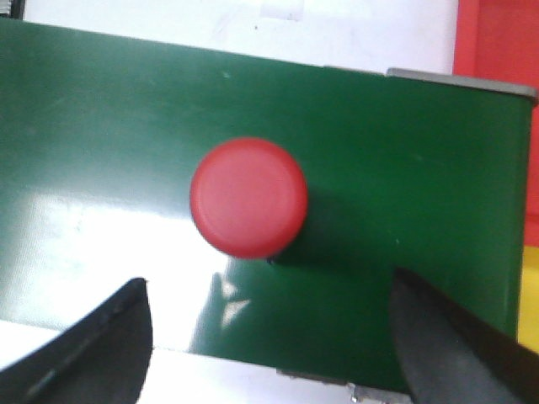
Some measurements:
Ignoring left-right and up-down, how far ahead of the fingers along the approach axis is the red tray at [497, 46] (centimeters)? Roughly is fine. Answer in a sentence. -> For the fingertips to be even with the red tray at [497, 46], the arm must advance 21 centimeters.
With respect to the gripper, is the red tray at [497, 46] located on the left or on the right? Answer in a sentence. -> The red tray at [497, 46] lies to the gripper's right.
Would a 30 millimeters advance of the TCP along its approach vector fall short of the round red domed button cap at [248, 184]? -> No.
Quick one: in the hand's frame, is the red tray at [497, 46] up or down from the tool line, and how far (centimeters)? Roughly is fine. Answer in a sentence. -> For the arm to point straight at the red tray at [497, 46], its up/down shift in the gripper's frame is 6 centimeters up.
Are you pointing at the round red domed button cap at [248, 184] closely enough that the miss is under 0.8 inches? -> No.
